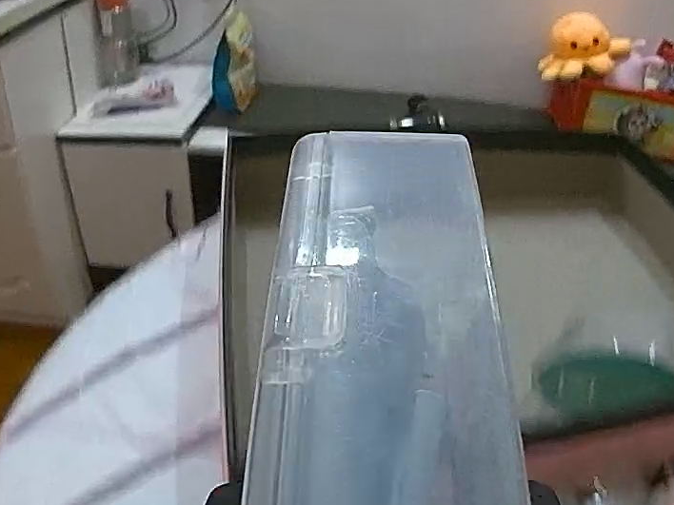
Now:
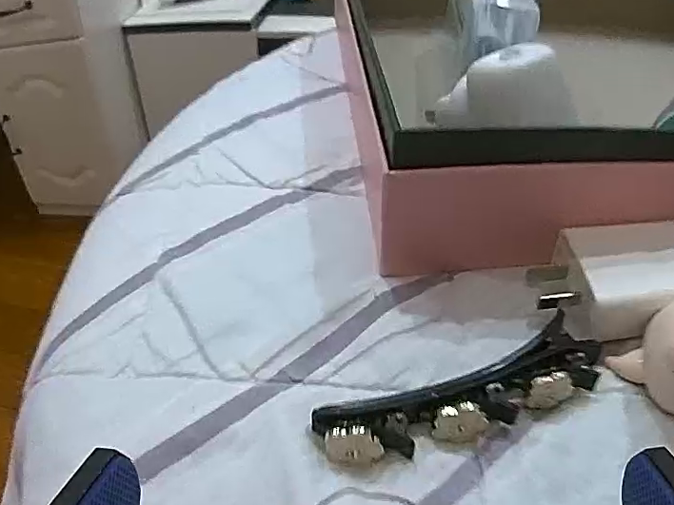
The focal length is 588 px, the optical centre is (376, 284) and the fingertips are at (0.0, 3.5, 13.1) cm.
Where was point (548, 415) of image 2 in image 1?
out of view
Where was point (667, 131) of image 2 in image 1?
[532, 418]
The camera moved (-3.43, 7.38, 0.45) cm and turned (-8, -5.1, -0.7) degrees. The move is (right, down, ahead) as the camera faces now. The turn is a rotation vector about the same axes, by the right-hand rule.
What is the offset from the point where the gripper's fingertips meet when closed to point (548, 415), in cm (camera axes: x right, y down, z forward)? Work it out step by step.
Match in image 1: out of view, so can't triangulate
Depth ≈ 16.8 cm
Right of the camera ≈ 5.2 cm
Down from the camera ≈ 3.9 cm
From the fingertips = (right, down, depth) - fingertips = (5.2, 3.9, 16.8) - (0.0, 3.5, 13.1) = (5.2, 0.4, 3.7) cm
Would the fingertips close on that exact spot? no
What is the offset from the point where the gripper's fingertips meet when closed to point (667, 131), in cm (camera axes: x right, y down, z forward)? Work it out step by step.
Match in image 1: (532, 418)
Lens distortion: too large to triangulate
Depth ≈ 17.9 cm
Right of the camera ≈ 10.0 cm
Down from the camera ≈ -5.2 cm
From the fingertips = (right, down, depth) - fingertips = (10.0, -5.2, 17.9) - (0.0, 3.5, 13.1) = (10.0, -8.7, 4.8) cm
Would the fingertips close on that exact spot? no
